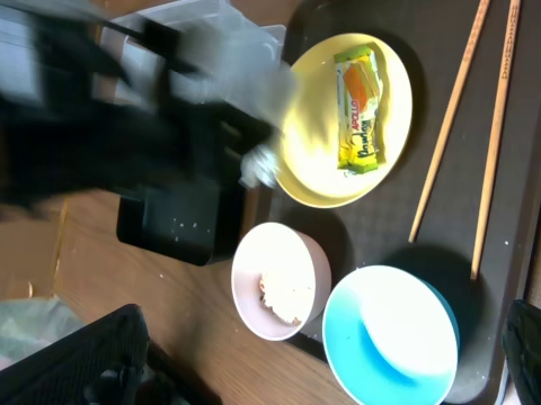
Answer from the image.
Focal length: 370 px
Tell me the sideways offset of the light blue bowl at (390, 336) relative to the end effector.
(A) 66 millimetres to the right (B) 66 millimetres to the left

A

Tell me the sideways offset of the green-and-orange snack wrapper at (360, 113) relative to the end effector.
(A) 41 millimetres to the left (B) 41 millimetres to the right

B

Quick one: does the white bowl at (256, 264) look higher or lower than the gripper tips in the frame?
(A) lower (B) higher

B

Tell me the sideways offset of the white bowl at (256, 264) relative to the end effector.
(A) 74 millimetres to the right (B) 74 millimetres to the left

B

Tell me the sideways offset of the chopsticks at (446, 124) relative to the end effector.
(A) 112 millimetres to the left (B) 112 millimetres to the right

B

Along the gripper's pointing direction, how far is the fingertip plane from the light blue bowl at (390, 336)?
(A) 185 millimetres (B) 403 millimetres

A

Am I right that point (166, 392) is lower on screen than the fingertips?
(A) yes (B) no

A

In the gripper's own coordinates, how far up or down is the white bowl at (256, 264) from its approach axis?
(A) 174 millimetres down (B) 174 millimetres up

A

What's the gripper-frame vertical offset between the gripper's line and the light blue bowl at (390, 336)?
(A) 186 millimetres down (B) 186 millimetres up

A

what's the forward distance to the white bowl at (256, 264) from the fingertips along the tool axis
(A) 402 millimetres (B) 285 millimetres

B

